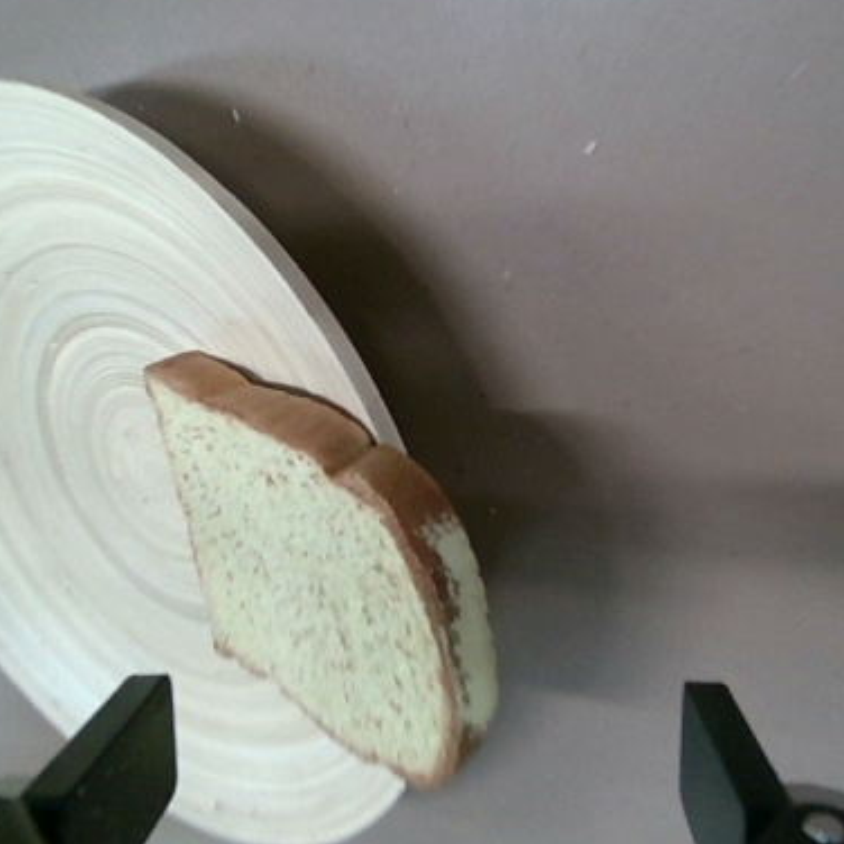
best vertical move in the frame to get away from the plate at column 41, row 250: down
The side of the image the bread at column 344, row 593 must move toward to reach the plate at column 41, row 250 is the left.
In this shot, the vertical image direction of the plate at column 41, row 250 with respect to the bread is up.
